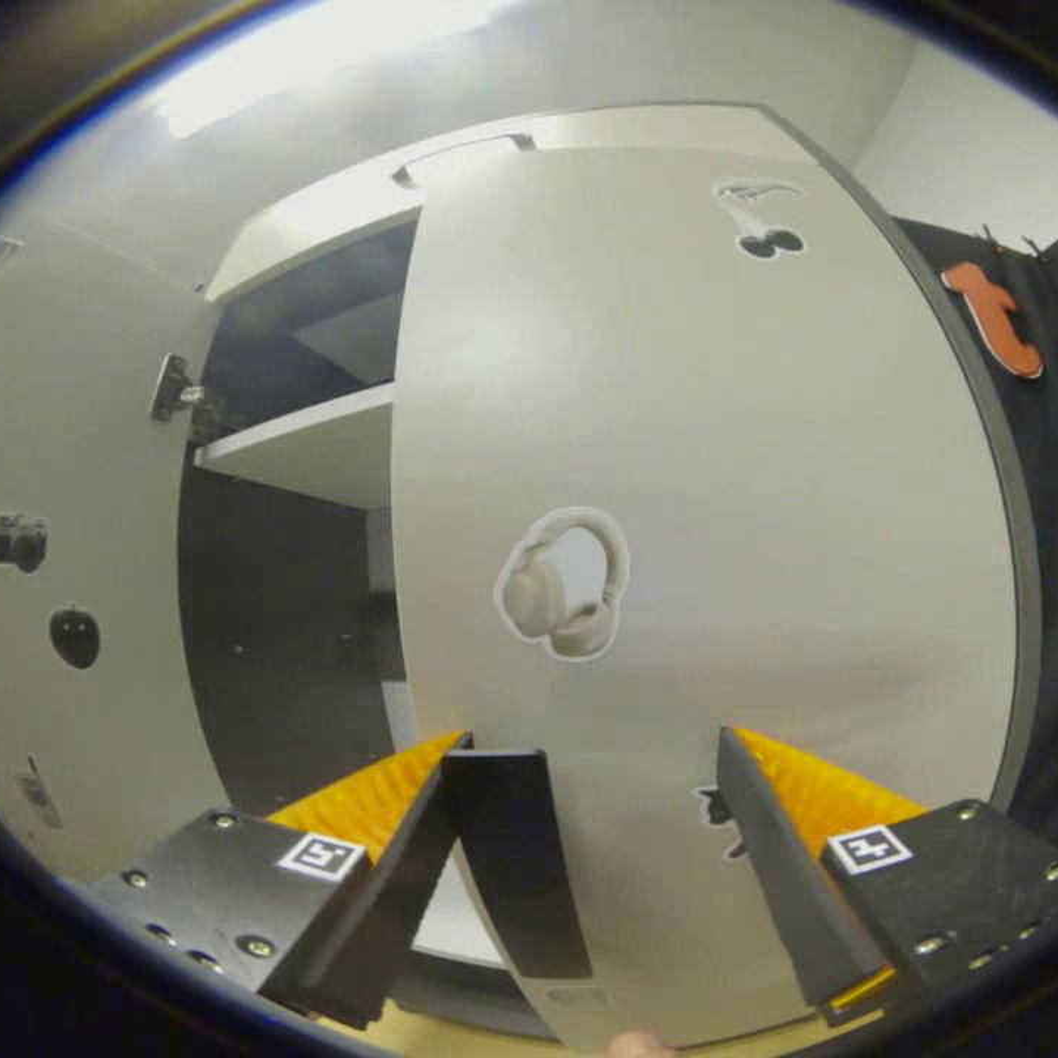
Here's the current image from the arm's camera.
Input: Check whether the width of the headphone sticker located at (569, 629) is under 2.9 cm. Reply YES or NO.
Output: NO.
